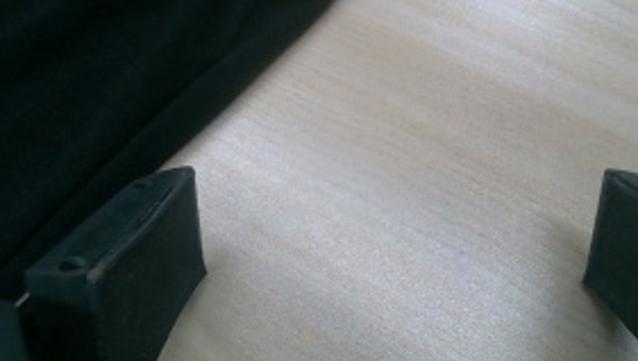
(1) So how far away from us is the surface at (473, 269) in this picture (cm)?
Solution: I'd estimate 11.1 cm.
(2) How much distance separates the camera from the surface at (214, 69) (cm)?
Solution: Close to 13.5 cm.
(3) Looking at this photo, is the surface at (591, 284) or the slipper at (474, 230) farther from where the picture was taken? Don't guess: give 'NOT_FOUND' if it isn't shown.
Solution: NOT_FOUND
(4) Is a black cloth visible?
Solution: yes
